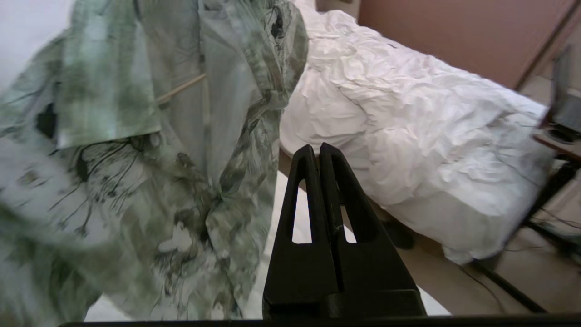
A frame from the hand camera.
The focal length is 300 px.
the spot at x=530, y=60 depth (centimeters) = 200.8
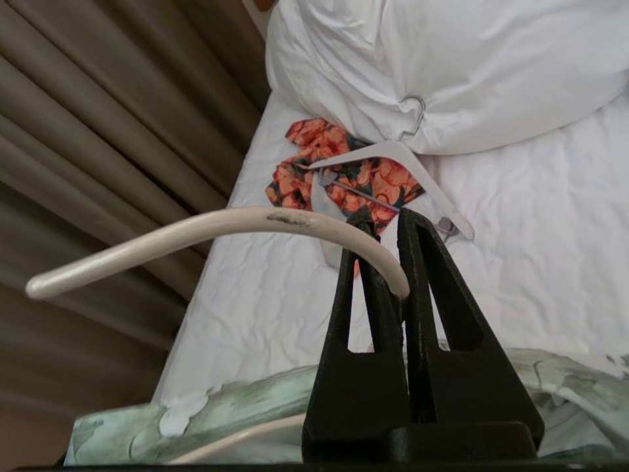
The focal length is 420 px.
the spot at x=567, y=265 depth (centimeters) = 65.3
